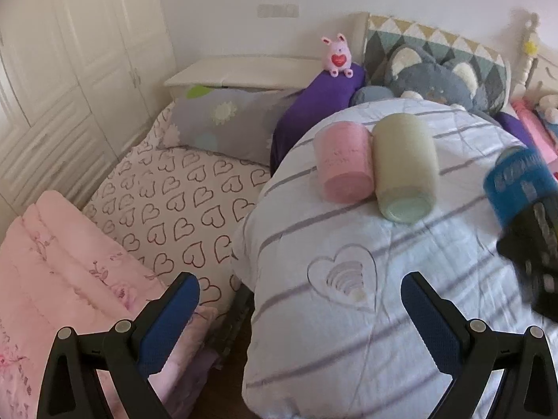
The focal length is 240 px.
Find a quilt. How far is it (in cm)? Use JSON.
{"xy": [342, 320], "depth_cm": 18.5}
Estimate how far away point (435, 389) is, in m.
0.136
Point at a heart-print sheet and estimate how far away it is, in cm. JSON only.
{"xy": [177, 200], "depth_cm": 84.4}
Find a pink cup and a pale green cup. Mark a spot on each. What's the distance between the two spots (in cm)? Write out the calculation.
Pink cup: at (342, 166), depth ≈ 22.9 cm
Pale green cup: at (405, 166), depth ≈ 21.5 cm
Difference in the image plane ≈ 6.0 cm
Depth difference = 22.9 - 21.5 = 1.4 cm
Distance = √(difference in the image plane² + depth difference²) = √(6.0² + 1.4²) = 6.2 cm
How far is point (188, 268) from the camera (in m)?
0.676
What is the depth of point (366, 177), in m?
0.229
